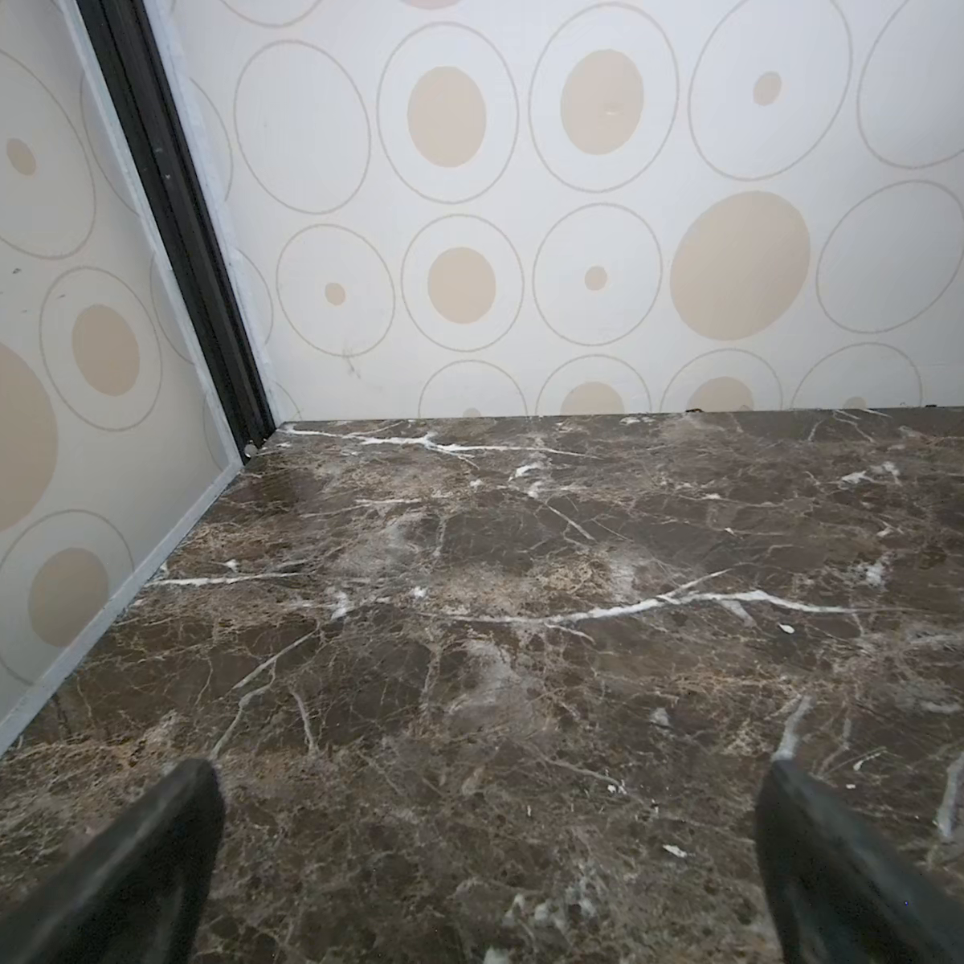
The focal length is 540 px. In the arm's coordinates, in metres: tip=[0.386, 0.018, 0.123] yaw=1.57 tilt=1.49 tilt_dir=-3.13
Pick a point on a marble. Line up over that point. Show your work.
Marble: at (492, 644)
Spot straight below the gripper: below the picture
Offset right in the picture ≈ -0.004 m
Offset up in the picture ≈ 0.136 m
Picture right, in the arm's axes = (cos(yaw), sin(yaw)) = (cos(1.57), sin(1.57)) = (0.001, 1.000)
Picture up, in the arm's axes = (-sin(yaw), cos(yaw)) = (-1.000, 0.001)
Move = offset right × picture right + offset up × picture up = -0.004 × (0.001, 1.000) + 0.136 × (-1.000, 0.001) = (-0.136, -0.004) m
New position = tip + move = (0.386, 0.018) + (-0.136, -0.004) = (0.250, 0.014) m
Distance to move = √((-0.136)² + (-0.004)²) = 0.136 m
Lined up before the move (within 0.02 m)? 0.136 ≥ 0.02, so no
